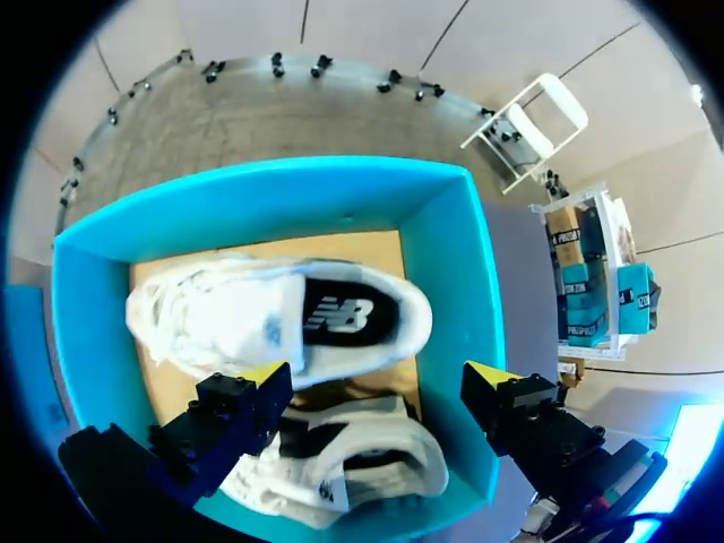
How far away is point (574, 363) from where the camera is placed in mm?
1147

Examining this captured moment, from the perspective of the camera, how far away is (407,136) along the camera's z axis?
4.073 feet

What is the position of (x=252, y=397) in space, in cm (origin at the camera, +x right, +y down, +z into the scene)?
(-4.4, 4.2, 6.8)

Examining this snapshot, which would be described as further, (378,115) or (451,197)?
(378,115)

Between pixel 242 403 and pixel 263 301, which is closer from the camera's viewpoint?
pixel 242 403

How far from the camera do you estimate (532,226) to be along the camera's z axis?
14.39 inches

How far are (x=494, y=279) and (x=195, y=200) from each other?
0.21 meters

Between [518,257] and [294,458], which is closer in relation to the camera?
[294,458]

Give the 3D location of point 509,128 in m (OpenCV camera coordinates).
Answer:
(1.128, -1.286, 1.515)

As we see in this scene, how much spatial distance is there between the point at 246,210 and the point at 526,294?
1.311ft

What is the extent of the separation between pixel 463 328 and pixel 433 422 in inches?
5.30

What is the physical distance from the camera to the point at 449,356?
20.0cm

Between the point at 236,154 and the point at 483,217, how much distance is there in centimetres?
127.5

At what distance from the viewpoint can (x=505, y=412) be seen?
0.06 meters

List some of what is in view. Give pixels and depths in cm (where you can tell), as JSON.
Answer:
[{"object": "shoebox", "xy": [481, 284], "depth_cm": 15.3}, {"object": "shoe", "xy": [243, 322]}]

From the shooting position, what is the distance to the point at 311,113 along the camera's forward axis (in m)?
1.09

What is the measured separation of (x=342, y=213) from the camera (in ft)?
0.66

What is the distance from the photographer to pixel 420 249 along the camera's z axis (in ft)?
0.76
